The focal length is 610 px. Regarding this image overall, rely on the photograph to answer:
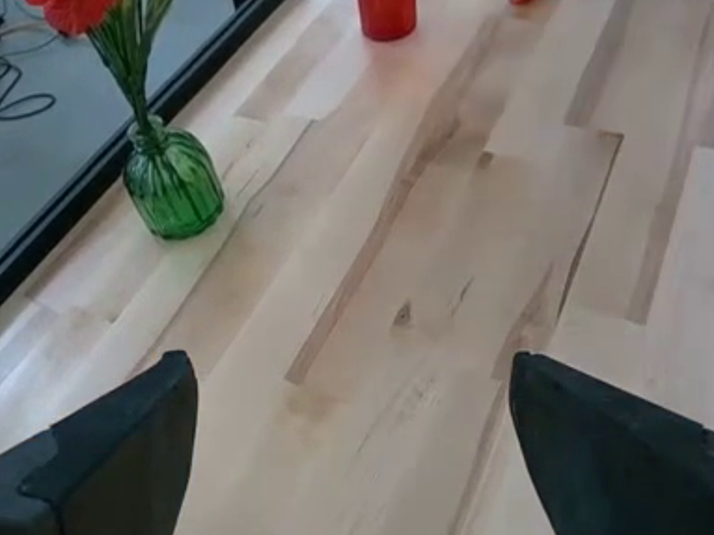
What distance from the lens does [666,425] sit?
0.260 feet

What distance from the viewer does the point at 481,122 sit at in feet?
1.557

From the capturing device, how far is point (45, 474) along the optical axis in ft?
0.199

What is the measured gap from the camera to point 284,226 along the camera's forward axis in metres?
0.435

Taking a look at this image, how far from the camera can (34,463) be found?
0.206 feet

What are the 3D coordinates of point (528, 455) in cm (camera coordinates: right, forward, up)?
(2.8, 10.2, -3.1)

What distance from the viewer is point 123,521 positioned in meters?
0.071

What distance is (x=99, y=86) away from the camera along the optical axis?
7.116ft

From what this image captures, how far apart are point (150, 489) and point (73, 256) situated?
41.5 centimetres

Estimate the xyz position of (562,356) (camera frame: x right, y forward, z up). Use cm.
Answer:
(11.2, 34.4, -4.9)

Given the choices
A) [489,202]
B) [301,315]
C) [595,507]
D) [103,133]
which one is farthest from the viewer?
[103,133]

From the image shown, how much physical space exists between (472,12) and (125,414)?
1.877ft

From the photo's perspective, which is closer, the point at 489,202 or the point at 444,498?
the point at 444,498

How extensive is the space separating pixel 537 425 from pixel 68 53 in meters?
2.716

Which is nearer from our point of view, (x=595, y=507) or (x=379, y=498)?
(x=595, y=507)

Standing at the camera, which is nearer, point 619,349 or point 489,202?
point 619,349

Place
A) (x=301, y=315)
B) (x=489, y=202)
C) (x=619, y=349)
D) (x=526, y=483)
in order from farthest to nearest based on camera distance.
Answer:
(x=489, y=202), (x=301, y=315), (x=619, y=349), (x=526, y=483)

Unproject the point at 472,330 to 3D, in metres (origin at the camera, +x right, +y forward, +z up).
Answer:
(0.067, 0.361, -0.037)

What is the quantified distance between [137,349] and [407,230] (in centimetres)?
19.7

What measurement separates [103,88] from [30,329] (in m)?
2.025

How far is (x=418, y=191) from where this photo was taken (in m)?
0.438

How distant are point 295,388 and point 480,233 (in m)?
0.158

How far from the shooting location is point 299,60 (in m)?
0.563
